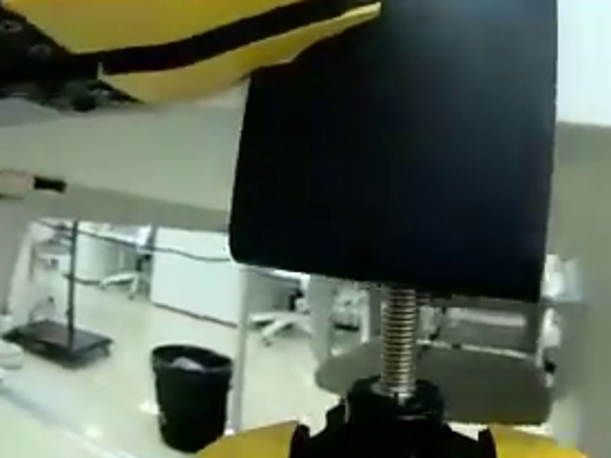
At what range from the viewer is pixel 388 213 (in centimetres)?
6.5

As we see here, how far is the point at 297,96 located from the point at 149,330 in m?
2.572

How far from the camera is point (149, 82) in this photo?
71 mm

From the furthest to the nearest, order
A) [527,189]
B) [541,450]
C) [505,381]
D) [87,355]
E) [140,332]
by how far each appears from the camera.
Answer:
[140,332] → [87,355] → [505,381] → [541,450] → [527,189]

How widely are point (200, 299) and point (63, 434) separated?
168.6 cm

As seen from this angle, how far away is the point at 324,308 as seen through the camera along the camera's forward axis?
1.046 meters

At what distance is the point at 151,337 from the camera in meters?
2.313

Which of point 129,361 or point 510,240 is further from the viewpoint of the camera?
point 129,361

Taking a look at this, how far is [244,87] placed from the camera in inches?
3.20

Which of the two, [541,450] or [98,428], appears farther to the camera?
[98,428]

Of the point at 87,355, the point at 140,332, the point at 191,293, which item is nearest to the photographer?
the point at 87,355

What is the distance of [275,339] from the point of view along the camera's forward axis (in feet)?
8.626

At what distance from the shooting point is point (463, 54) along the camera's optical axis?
0.061m

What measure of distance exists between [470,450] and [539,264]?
0.185 feet

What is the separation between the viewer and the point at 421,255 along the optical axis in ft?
0.206

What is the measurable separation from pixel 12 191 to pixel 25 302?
1.812 meters

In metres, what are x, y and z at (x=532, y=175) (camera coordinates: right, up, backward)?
(0.030, 0.007, -0.057)

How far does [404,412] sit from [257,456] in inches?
1.25

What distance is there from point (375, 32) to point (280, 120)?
0.020 metres

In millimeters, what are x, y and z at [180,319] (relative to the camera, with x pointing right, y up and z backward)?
(-782, -554, -2783)

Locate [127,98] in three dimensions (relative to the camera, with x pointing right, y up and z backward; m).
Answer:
(-0.034, 0.024, -0.082)

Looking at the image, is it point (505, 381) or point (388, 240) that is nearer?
point (388, 240)

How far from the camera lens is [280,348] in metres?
2.468
